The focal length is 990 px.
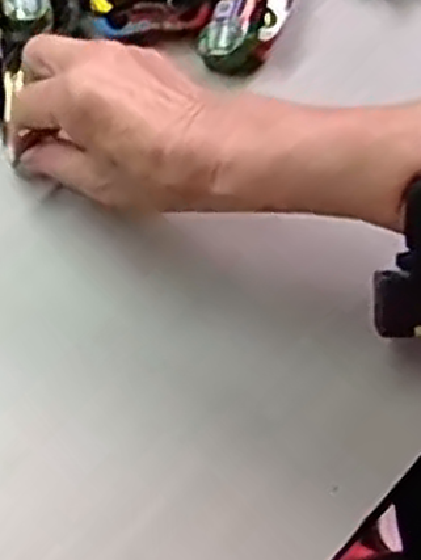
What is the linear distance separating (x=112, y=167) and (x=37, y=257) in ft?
0.255

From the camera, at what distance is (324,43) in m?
0.576

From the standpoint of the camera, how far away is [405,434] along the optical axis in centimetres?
47.1

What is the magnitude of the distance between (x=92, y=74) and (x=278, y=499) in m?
0.214

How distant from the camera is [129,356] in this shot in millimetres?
491

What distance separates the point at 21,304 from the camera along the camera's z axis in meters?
0.492

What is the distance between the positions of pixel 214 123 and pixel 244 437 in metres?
0.150

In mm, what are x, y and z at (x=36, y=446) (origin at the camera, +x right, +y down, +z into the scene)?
(-84, 80, 467)

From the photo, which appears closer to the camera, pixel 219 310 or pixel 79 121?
pixel 79 121

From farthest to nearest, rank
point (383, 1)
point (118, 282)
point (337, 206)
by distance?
1. point (383, 1)
2. point (118, 282)
3. point (337, 206)

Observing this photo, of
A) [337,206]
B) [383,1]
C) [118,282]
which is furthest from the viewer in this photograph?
[383,1]

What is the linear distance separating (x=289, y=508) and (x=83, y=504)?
0.096 meters

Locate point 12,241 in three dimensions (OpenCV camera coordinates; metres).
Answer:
(-0.102, -0.020, 0.502)

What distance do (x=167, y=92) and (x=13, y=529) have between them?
0.696 feet

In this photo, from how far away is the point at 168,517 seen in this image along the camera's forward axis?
46.2cm

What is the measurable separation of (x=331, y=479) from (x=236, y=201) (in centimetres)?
13.8

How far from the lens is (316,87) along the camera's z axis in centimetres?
57.6

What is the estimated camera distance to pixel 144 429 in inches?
18.81

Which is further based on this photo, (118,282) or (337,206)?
(118,282)

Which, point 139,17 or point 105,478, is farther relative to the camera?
point 139,17

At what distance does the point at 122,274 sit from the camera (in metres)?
0.505

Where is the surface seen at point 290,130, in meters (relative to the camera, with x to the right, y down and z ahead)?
(0.034, -0.064, 0.429)

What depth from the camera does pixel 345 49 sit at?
0.578 meters
